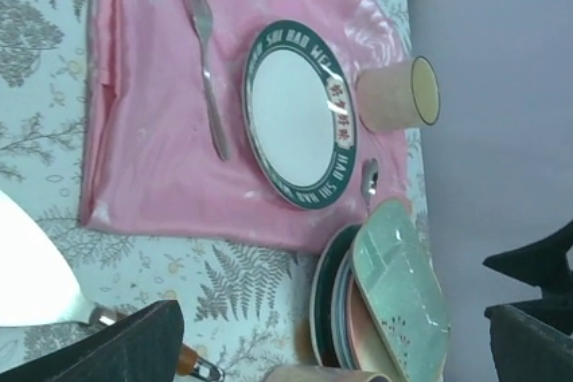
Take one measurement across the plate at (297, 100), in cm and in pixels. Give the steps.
Real span ≈ 19.8 cm
Edge pixels: (278, 20), (320, 207)
Apparent span = √((320 − 278)² + (207 − 20)²) = 192 px
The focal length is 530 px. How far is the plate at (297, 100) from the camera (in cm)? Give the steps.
Distance from the camera = focal length × real span ÷ apparent span = 530 × 19.8 ÷ 192 = 54.7 cm
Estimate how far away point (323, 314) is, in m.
0.570
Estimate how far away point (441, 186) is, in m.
0.922
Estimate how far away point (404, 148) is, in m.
0.783
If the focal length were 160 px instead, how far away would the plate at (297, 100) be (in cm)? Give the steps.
Distance from the camera = focal length × real span ÷ apparent span = 160 × 19.8 ÷ 192 = 16.5 cm
